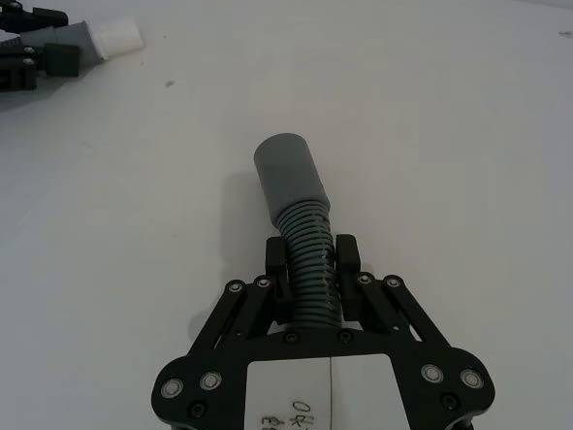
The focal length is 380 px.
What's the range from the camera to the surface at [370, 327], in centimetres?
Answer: around 14.4 cm
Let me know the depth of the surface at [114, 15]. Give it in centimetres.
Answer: around 24.9 cm
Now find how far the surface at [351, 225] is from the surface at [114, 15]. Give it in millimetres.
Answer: around 209 mm
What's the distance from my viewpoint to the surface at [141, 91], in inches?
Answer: around 8.7 in
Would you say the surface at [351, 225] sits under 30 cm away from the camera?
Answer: yep
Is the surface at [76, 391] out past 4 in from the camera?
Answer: yep
